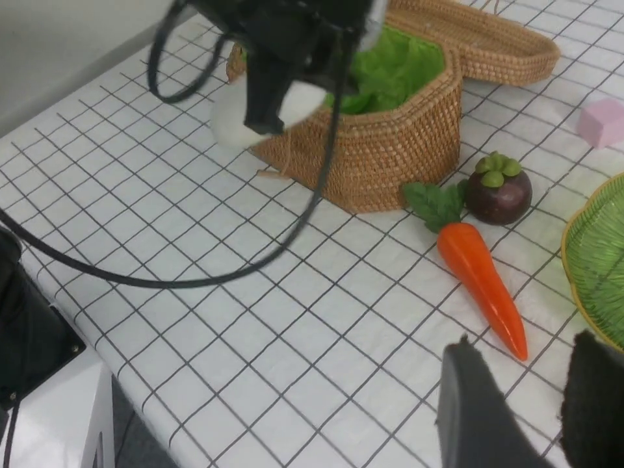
Prompt: Pixel (6,36) vs pixel (622,411): how much deeper into the scene is the first?
Response: about 41.0 inches

